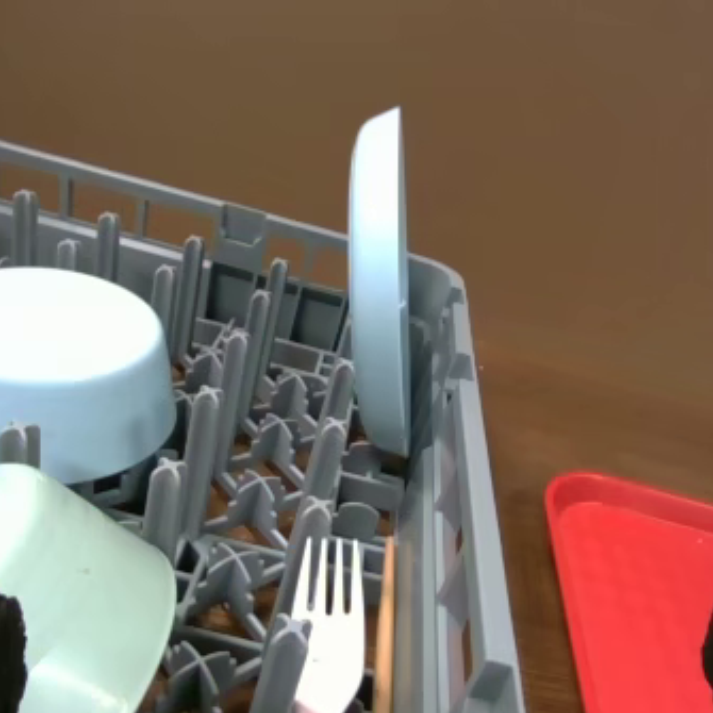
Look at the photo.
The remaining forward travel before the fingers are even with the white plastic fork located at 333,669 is 3 in.
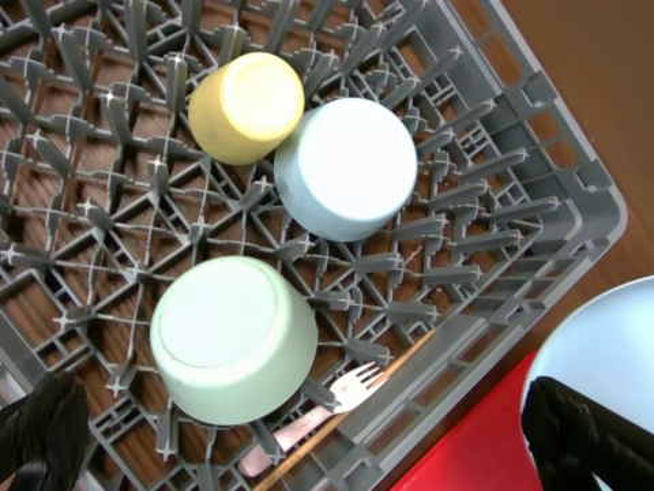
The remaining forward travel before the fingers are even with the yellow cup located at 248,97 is 9 in.
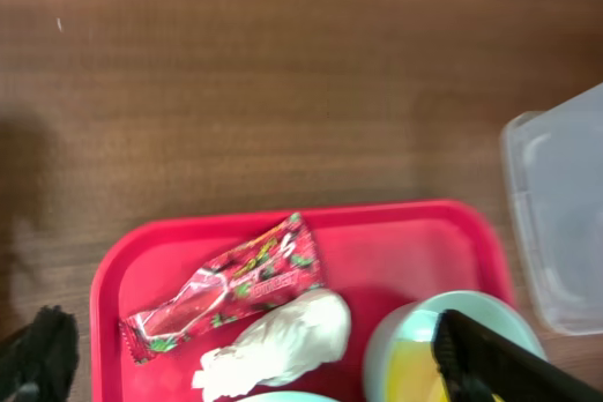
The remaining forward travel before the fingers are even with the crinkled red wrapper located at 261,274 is 5 in.
